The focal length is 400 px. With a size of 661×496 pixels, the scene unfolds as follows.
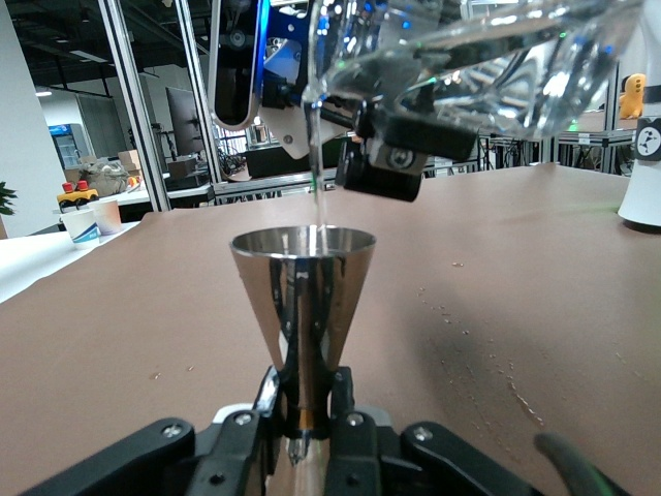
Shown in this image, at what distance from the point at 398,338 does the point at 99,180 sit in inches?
78.01

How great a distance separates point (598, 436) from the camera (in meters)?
0.24

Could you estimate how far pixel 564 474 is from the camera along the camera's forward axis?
21.2 cm

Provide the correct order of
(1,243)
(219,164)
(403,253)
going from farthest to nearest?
(219,164) → (1,243) → (403,253)

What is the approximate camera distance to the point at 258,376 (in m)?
0.34

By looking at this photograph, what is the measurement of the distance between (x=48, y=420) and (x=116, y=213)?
34.10 inches

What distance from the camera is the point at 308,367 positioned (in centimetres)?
13.2

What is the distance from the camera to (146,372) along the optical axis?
0.37m

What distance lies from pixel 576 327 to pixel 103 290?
0.61 metres

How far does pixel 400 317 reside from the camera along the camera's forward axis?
406 millimetres

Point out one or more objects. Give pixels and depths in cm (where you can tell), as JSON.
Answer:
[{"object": "glass beaker", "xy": [464, 62]}, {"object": "metal cone cup", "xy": [302, 299], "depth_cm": 11.9}]

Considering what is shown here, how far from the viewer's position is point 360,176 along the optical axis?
207mm

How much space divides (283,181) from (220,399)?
1468mm

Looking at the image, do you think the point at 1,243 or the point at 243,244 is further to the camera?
the point at 1,243

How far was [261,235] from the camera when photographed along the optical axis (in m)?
0.14

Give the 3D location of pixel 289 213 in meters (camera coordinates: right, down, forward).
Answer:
(-0.106, -0.094, 0.965)

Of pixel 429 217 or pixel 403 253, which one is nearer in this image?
pixel 403 253

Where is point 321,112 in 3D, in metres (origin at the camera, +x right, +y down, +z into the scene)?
(-0.008, -0.092, 0.261)
